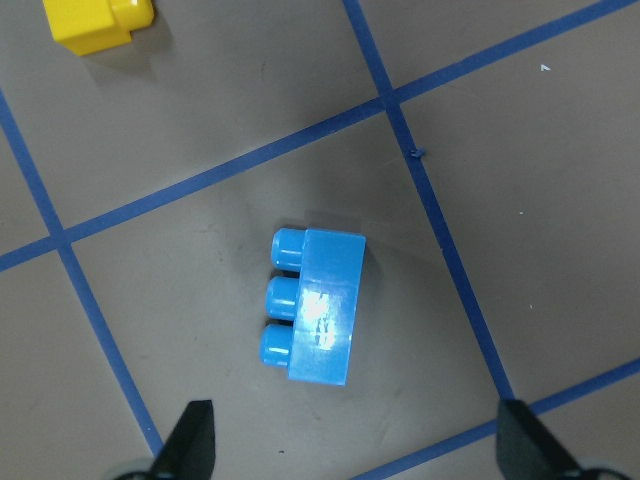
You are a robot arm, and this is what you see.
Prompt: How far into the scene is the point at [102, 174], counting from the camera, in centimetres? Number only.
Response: 29.1

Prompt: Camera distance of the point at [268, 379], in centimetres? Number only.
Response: 30.6

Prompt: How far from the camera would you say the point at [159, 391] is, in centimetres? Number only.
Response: 30.5

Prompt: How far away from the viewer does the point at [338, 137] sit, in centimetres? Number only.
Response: 29.2

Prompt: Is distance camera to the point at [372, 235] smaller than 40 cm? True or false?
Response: True

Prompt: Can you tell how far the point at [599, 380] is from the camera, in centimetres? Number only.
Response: 31.3

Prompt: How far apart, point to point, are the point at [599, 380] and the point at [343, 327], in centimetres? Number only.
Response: 18.3

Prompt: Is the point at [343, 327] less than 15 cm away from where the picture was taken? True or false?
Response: False

